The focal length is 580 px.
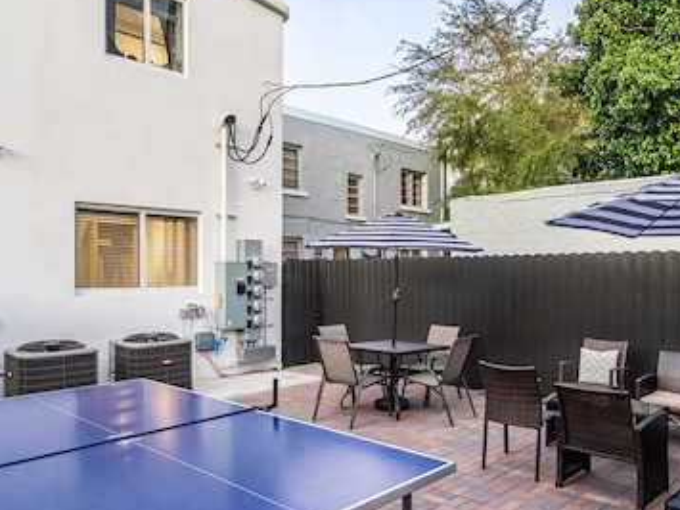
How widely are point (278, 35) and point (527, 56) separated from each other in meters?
7.90

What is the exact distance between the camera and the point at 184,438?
2.97m

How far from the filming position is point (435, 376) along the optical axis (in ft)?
22.5

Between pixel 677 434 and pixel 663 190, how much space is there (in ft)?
12.0

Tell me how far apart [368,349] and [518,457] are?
238 centimetres

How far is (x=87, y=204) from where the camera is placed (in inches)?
304

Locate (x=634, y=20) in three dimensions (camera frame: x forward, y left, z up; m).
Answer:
(11.94, -6.09, 4.81)

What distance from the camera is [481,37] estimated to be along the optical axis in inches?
606

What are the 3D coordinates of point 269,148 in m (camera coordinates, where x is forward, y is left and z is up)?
(9.89, 1.17, 1.76)

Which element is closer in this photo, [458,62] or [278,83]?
[278,83]

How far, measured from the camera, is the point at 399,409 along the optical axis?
6.71m

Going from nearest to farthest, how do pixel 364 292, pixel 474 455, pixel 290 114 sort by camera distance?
pixel 474 455, pixel 364 292, pixel 290 114

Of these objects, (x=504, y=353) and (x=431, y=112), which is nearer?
(x=504, y=353)

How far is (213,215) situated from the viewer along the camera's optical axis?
9078mm

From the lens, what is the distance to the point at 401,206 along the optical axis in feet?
58.7

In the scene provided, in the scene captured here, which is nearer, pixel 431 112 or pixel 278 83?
pixel 278 83

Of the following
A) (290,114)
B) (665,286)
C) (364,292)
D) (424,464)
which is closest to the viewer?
(424,464)

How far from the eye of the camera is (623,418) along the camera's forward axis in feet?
13.1

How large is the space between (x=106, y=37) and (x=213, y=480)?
725 cm

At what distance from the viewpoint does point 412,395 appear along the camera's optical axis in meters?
7.87

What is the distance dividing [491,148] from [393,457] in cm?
1292

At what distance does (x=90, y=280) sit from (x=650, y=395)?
22.6ft

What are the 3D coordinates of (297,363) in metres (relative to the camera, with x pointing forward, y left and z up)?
(10.52, 0.75, -1.99)
